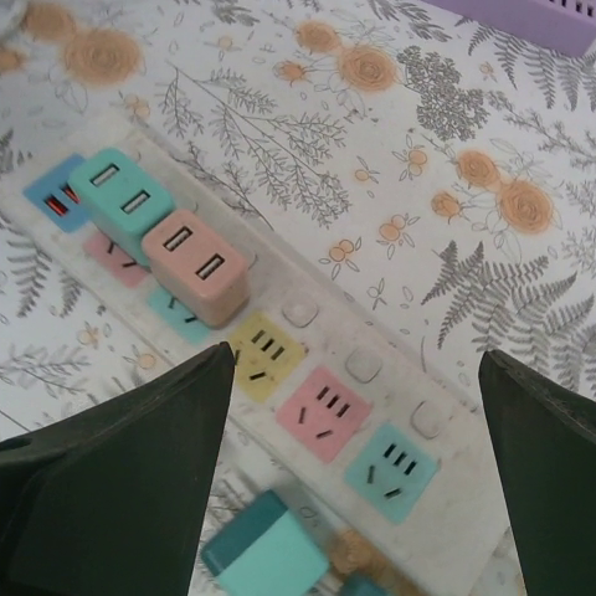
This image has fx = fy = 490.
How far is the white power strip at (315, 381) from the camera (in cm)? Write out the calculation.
Real size: about 29.4 cm
Opposite edges: (54, 150), (497, 543)
Size in pixels = sqrt((497 - 54)^2 + (543 - 150)^2) = 592 px
Distance from the camera = focal length * real size / size in pixels = 490 * 29.4 / 592 = 24.3 cm
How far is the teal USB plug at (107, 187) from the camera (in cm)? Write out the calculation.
Real size: about 4.1 cm
Opposite edges: (80, 164), (152, 227)
Size in pixels = sqrt((152 - 80)^2 + (227 - 164)^2) = 96 px
Distance from the camera = focal length * real size / size in pixels = 490 * 4.1 / 96 = 20.9 cm
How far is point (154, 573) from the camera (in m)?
0.094
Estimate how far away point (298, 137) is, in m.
0.316
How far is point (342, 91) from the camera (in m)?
0.334
